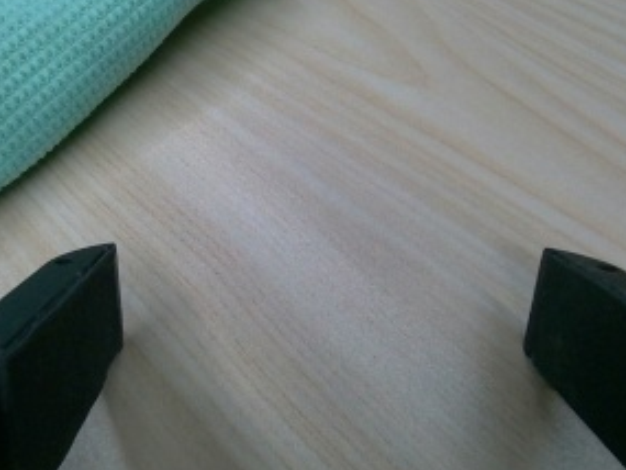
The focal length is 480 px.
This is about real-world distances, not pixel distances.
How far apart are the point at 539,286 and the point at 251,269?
58 millimetres

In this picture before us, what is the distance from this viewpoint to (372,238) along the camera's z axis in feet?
0.373

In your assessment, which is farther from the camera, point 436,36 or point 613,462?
point 436,36

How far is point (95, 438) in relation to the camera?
8.9cm

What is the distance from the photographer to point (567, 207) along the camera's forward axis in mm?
121

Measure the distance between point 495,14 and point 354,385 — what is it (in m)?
0.126

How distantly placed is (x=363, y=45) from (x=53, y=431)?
5.04 inches

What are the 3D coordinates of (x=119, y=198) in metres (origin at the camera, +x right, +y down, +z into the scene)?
(-0.048, -0.009, 0.114)

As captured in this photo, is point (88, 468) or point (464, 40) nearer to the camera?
point (88, 468)

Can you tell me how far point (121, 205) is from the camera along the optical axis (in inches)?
4.45

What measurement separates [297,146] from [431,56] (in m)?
0.053

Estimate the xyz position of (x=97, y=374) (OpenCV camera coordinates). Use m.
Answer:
(-0.035, 0.023, 0.076)

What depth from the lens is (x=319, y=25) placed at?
148 millimetres

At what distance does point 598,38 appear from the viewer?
15.2 cm

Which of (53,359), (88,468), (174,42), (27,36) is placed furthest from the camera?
(174,42)

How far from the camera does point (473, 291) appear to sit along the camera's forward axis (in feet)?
0.357

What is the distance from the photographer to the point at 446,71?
0.141 meters

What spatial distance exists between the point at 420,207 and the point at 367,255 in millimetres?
19

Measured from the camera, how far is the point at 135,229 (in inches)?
4.34

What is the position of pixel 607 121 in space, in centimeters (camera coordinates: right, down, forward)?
(8.0, -3.1, 13.5)

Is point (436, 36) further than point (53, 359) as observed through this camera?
Yes

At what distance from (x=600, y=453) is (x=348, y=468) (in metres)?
0.048

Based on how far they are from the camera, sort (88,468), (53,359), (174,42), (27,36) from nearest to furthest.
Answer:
1. (53,359)
2. (88,468)
3. (27,36)
4. (174,42)
